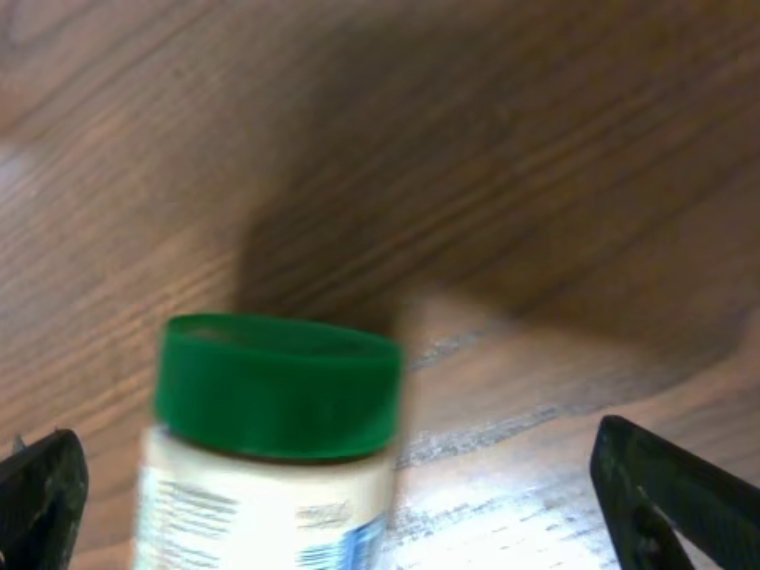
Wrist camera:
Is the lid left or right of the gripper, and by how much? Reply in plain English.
Approximately 1.1 cm left.
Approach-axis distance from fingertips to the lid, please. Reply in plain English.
2.1 cm forward.
